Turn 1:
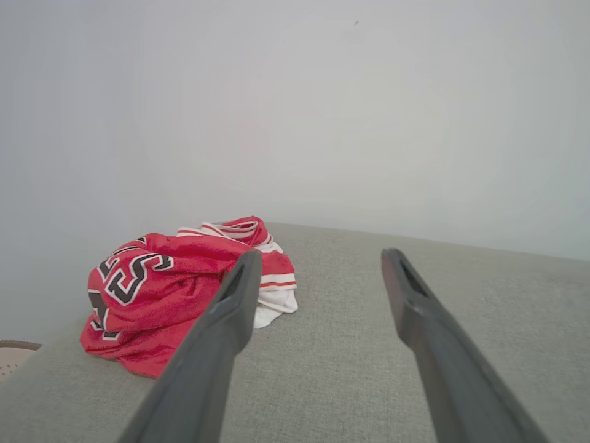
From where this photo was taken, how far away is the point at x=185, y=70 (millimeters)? 583 mm.
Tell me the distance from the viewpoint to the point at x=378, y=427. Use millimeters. 218 mm.
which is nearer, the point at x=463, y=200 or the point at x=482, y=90 The point at x=482, y=90.
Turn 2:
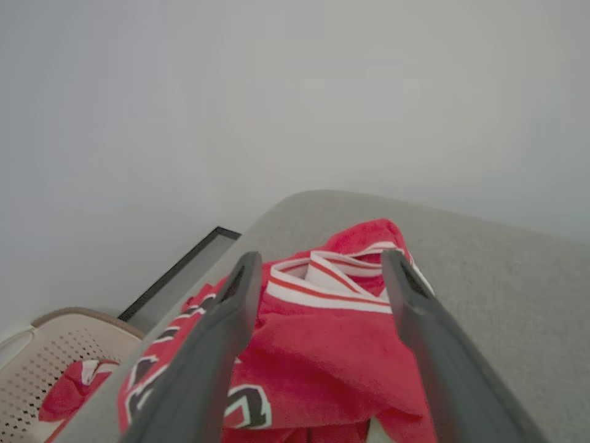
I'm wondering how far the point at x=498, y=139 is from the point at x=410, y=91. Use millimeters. 133 mm.
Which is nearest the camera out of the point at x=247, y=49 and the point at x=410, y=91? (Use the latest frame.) The point at x=410, y=91.
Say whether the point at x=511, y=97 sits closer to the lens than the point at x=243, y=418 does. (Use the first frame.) Nope.
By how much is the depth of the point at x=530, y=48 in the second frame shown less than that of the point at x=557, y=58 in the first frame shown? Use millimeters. 154 mm.
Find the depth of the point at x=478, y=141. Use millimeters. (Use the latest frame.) 381 mm.
